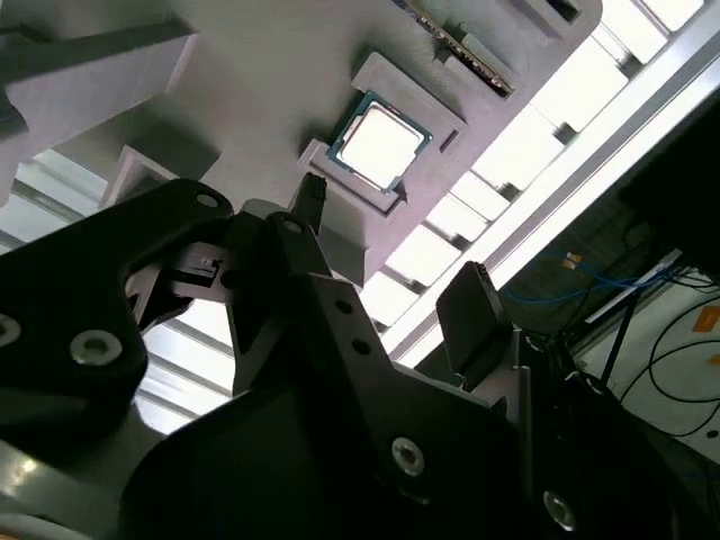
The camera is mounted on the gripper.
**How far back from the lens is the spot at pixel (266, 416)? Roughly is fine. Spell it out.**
Seven centimetres

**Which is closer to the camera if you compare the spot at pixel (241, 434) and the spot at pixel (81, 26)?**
The spot at pixel (241, 434)

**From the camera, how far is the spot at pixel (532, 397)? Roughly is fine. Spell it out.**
Nine centimetres

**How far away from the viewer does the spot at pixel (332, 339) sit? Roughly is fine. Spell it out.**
Eight centimetres

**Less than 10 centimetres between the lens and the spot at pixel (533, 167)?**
No

